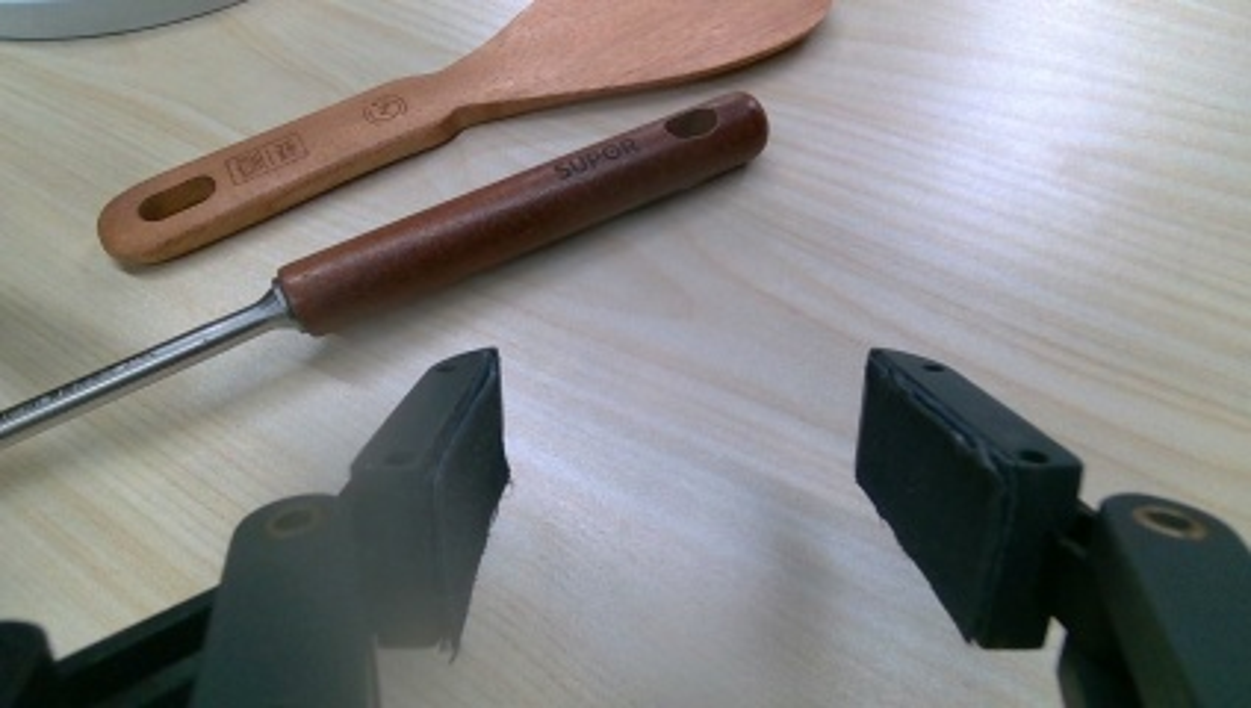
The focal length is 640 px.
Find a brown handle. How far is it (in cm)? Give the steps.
Position in the image: (567, 196)
Opposite edges: (290, 305), (765, 119)
Size in pixels = sqrt((765 - 290)^2 + (305 - 119)^2) = 510 px
Real size ≈ 12.0 cm
Distance from the camera = focal length * real size / size in pixels = 640 * 12.0 / 510 = 15.1 cm
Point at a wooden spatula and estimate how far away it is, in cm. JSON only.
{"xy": [579, 51], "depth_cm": 18.8}
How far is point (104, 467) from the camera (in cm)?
13.5
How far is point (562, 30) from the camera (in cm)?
19.3
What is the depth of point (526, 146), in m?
0.178
